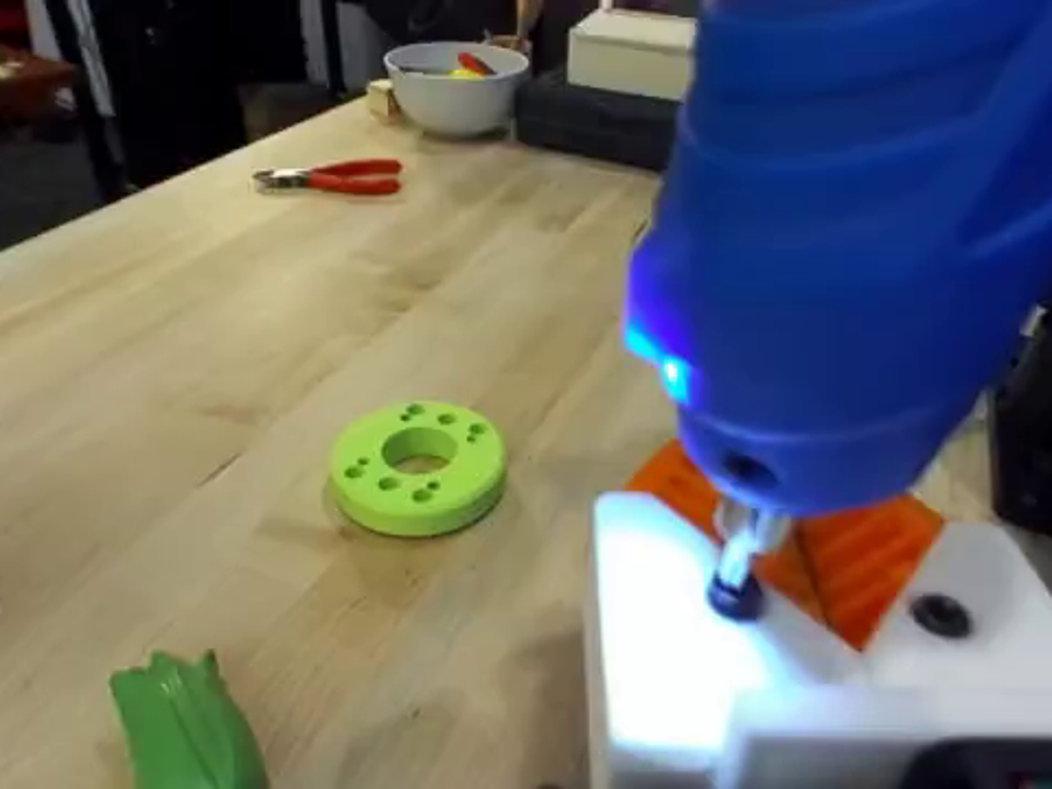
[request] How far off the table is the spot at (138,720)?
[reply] It's 0.029 m up.
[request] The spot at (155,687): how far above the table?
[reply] Its height is 0.030 m.
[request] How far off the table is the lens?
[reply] It's 0.285 m up.
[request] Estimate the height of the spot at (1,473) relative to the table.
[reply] It's 0.000 m up.
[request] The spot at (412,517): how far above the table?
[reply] Its height is 0.017 m.
